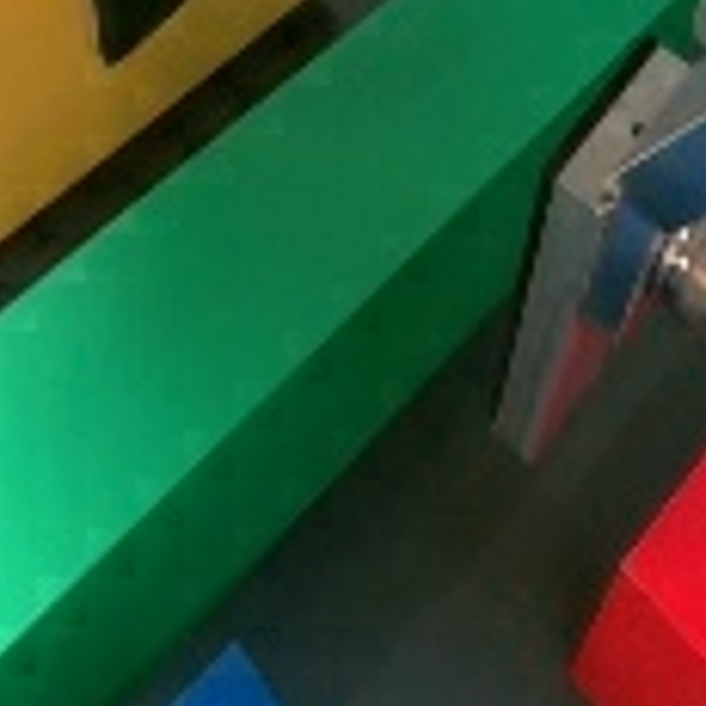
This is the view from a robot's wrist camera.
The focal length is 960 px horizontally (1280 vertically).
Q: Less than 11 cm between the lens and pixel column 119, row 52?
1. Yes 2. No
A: 2
